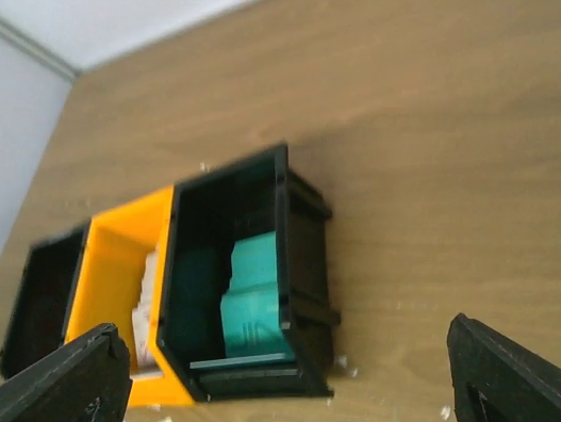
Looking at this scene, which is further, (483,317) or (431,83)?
(431,83)

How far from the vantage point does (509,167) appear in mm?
293

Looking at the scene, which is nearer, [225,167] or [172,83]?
[225,167]

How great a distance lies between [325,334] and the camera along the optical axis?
12.22 inches

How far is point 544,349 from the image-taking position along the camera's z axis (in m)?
0.244

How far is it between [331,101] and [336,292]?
0.191 metres

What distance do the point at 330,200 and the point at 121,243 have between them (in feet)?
0.746

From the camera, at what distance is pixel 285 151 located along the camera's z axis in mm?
316

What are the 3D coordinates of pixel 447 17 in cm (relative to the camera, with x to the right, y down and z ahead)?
(15.2, -17.6, 37.1)

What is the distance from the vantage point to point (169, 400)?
343 millimetres

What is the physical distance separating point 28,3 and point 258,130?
1.791ft

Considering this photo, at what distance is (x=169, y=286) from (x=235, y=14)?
1.375 ft

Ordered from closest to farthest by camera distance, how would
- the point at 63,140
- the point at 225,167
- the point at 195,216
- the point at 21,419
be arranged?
the point at 21,419 → the point at 225,167 → the point at 195,216 → the point at 63,140

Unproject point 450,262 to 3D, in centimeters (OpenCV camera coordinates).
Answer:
(12.0, 3.6, 29.2)

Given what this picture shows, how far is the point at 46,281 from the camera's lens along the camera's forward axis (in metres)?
0.473

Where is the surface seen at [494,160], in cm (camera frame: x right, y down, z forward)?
(15.7, -3.7, 30.0)

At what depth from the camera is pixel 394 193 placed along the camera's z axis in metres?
0.338

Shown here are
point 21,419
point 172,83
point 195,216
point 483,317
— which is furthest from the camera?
point 172,83

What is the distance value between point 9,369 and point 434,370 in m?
0.410

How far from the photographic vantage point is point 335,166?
0.381 m

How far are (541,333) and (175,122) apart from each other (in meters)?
0.477

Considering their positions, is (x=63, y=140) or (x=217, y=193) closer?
(x=217, y=193)

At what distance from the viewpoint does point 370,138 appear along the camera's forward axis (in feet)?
1.216
